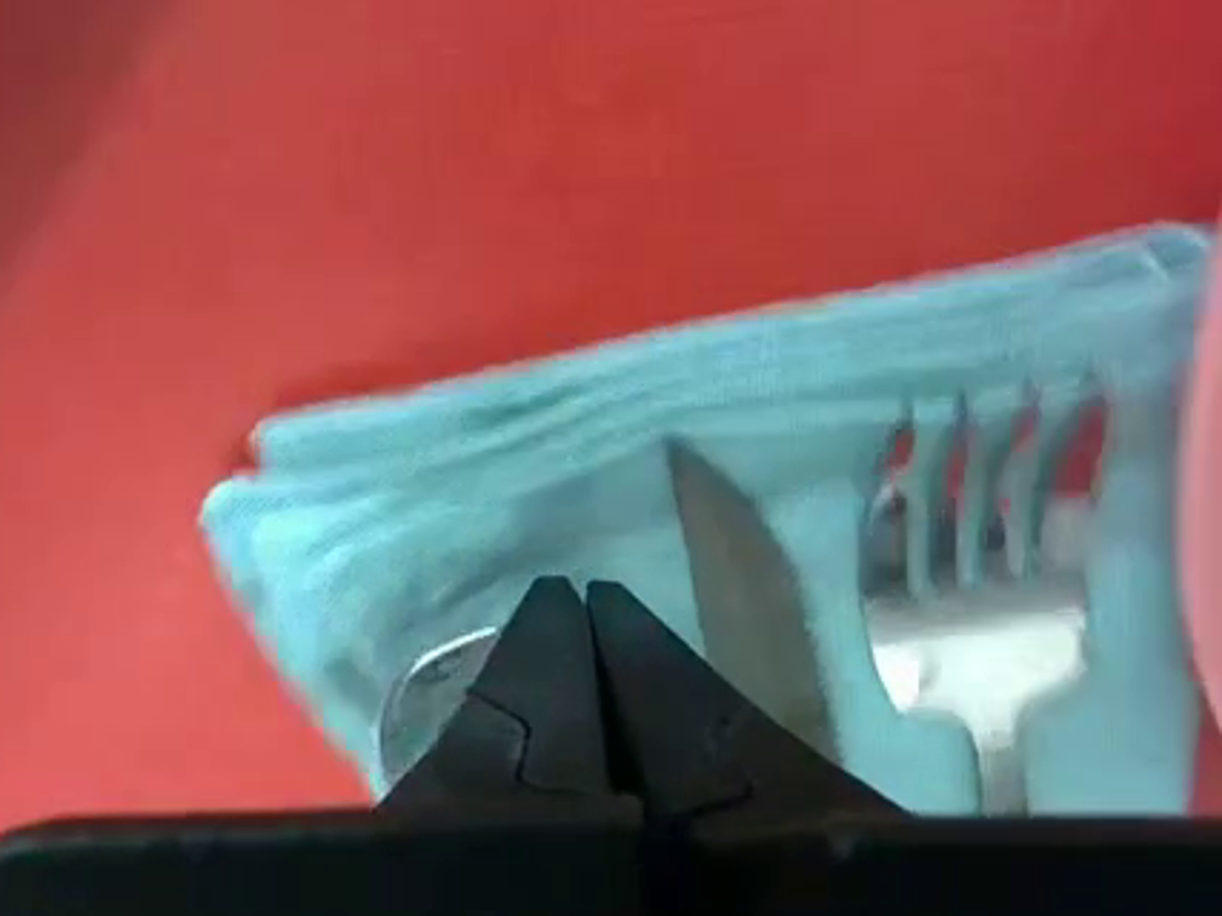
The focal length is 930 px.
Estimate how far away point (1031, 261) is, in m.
0.108
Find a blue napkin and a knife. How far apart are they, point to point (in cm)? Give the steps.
Blue napkin: pixel (445, 490), depth ≈ 11.5 cm
Knife: pixel (745, 576), depth ≈ 11.8 cm
Offset in the image plane ≈ 4.0 cm
Depth offset = 11.8 - 11.5 = 0.3 cm
Total distance = √(offset in the image plane² + depth offset²) = √(4.0² + 0.3²) = 4.0 cm
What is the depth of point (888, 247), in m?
0.109
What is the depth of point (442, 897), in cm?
3.5
